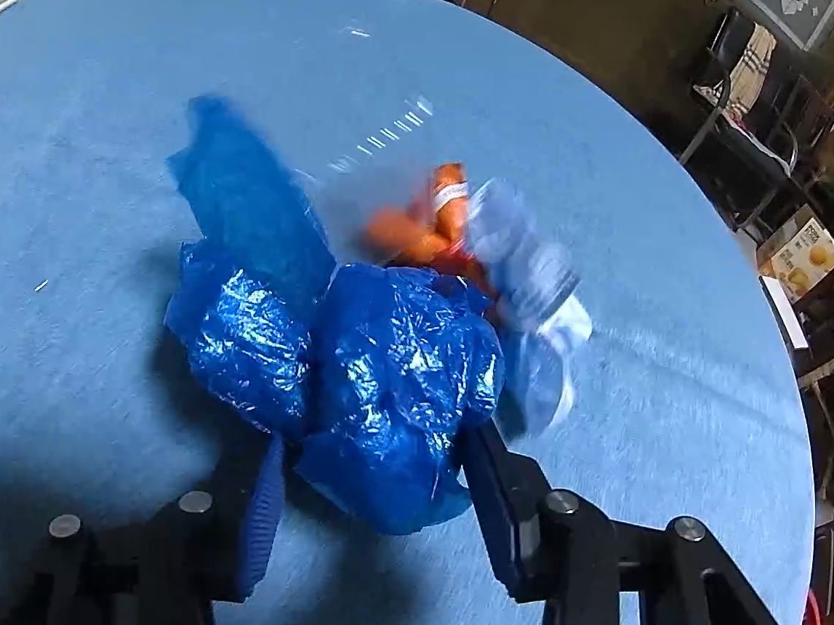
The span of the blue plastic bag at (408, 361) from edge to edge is 4.2 centimeters.
